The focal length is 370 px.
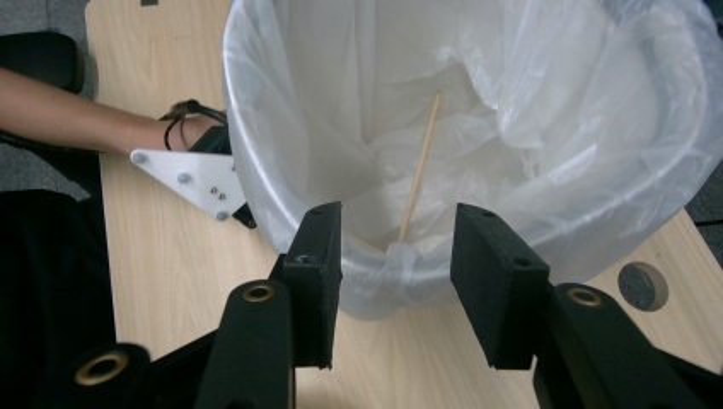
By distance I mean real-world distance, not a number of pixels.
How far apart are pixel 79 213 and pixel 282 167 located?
44.8cm

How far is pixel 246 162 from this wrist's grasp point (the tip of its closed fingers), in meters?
0.07

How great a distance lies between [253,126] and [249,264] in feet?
0.83

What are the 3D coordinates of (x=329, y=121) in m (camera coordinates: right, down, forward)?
(-0.025, -0.067, 0.300)

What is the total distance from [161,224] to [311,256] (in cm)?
37.8

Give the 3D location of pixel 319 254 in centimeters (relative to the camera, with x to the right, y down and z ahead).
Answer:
(-0.9, 1.0, 7.7)

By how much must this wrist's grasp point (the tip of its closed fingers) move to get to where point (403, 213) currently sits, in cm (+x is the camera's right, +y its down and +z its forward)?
(3.4, 0.3, 26.6)

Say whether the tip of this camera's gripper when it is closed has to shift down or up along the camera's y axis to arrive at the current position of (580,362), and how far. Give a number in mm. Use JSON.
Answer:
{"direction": "down", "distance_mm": 18}

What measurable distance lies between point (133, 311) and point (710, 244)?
1394 mm

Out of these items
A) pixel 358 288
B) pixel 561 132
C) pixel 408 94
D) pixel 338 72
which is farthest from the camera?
pixel 408 94

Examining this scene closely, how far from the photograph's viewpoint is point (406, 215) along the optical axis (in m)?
0.38

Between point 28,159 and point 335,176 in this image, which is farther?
point 28,159

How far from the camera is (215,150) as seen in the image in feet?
0.97

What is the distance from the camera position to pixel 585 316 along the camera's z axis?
6.2 cm

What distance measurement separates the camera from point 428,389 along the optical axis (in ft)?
1.12

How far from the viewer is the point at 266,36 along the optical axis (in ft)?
0.61

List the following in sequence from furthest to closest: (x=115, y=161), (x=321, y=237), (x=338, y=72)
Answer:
(x=115, y=161) > (x=338, y=72) > (x=321, y=237)

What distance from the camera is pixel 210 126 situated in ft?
1.04

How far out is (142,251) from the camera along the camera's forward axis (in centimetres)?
38.5

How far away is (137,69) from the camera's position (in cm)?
45.3

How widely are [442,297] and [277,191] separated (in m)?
0.08

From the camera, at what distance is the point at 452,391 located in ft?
1.12

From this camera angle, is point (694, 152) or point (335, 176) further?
point (335, 176)

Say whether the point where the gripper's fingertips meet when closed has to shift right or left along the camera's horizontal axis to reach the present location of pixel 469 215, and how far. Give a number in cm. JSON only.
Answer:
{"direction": "right", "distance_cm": 1.8}

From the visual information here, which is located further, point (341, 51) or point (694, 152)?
point (341, 51)

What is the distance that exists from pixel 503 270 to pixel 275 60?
16.4 cm

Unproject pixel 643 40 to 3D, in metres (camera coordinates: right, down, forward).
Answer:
(0.136, -0.079, 0.177)
